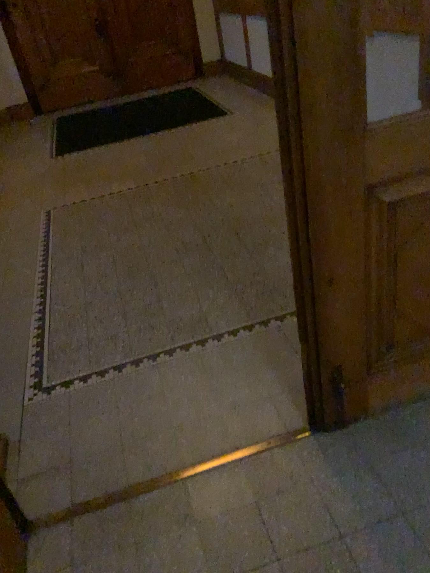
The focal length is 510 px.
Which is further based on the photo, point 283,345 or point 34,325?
point 34,325

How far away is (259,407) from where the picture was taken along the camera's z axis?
199 cm

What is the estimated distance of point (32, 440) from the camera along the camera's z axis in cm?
205

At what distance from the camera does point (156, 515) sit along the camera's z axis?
1670 mm

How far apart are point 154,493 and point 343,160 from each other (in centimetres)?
124

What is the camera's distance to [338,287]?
1525 mm

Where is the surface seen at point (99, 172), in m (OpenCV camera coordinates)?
(-1.11, -1.09, 4.84)

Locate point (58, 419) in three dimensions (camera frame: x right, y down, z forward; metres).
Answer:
(-0.65, 0.55, 2.12)

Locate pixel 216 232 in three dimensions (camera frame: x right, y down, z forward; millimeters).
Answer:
(11, -354, 3322)

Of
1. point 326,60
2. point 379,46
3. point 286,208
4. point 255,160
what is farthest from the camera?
point 255,160

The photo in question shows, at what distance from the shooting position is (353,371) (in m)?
1.74

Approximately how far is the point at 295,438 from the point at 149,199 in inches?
105

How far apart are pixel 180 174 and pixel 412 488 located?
131 inches

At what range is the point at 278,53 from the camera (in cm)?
119

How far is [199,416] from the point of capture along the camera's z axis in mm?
2006

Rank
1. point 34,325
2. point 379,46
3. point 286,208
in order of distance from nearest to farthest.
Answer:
point 286,208, point 34,325, point 379,46

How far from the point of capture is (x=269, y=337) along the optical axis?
2344 millimetres

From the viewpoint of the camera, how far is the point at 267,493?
1669 millimetres

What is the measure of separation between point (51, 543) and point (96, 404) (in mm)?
607

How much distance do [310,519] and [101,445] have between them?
2.73 ft

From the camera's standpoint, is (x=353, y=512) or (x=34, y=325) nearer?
(x=353, y=512)

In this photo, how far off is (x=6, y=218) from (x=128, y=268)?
170 centimetres

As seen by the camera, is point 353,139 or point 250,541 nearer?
point 353,139
